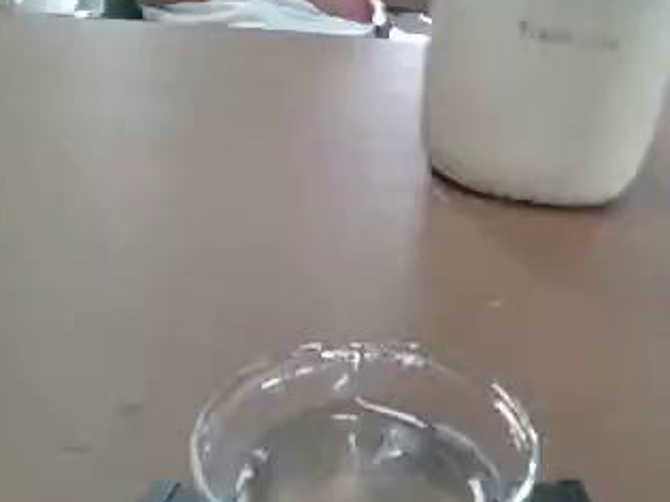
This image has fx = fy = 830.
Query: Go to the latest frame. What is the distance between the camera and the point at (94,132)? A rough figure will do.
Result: About 18 inches
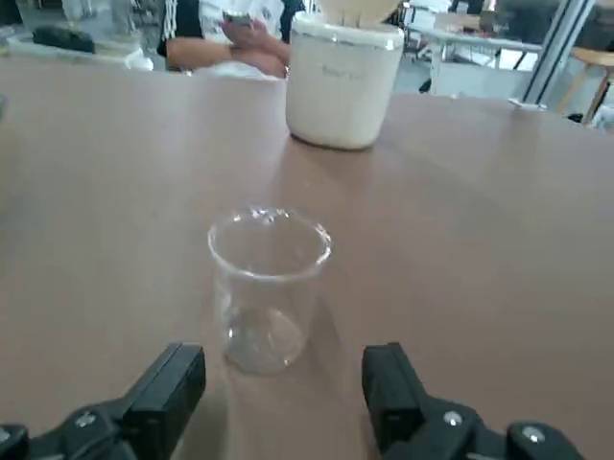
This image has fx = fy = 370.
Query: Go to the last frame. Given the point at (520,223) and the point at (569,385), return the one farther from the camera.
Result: The point at (520,223)
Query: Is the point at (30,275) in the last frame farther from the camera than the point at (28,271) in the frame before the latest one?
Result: No
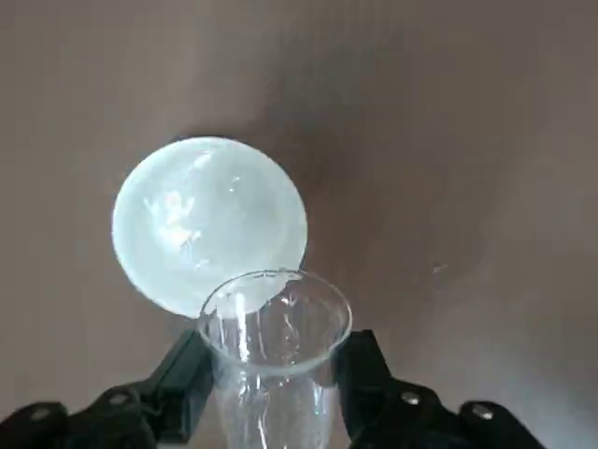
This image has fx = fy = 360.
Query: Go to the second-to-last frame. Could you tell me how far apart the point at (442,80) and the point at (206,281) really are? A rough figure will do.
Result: About 100 inches
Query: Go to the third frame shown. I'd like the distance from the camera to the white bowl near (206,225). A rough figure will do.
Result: About 10 inches
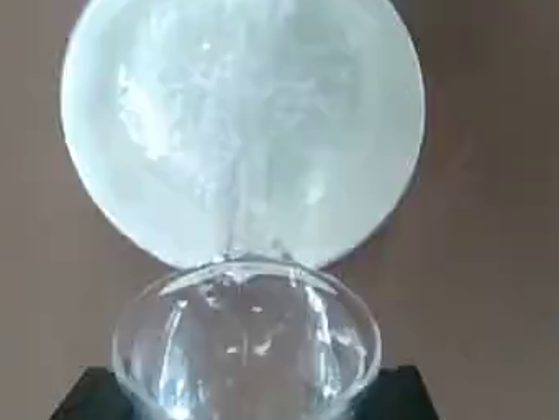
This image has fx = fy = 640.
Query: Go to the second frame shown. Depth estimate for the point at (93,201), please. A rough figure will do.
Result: About 12 inches
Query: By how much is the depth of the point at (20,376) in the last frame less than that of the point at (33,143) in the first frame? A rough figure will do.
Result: 6 inches
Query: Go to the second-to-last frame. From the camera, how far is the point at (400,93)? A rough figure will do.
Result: About 10 inches
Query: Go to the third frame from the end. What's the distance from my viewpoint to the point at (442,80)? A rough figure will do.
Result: About 94 inches
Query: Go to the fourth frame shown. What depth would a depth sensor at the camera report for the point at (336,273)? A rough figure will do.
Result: About 11 inches
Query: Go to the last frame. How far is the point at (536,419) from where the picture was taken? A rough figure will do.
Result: About 12 inches
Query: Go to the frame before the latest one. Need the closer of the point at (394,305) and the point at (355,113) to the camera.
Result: The point at (355,113)
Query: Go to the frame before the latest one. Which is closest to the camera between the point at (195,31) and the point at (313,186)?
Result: The point at (195,31)
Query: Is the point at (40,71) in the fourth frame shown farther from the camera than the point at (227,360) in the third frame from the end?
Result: Yes
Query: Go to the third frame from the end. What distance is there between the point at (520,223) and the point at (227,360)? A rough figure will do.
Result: About 12 inches
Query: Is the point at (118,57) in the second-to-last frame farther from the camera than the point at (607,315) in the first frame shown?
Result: No
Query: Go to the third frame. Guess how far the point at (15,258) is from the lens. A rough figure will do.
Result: About 10 inches
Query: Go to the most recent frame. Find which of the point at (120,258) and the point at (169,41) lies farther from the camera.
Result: The point at (120,258)
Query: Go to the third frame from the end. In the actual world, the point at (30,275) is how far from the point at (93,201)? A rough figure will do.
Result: About 4 inches
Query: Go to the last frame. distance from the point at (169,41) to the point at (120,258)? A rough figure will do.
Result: About 4 inches
